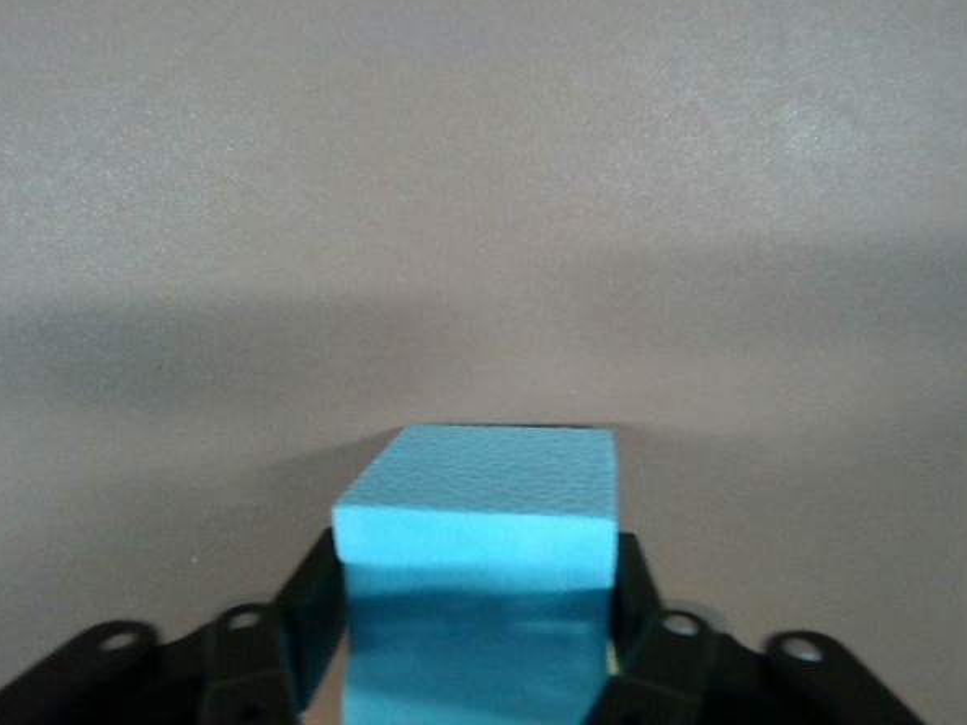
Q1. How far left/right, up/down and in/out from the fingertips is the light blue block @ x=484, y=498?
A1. Travel 0.3 cm right, 3.1 cm up and 2.8 cm back.

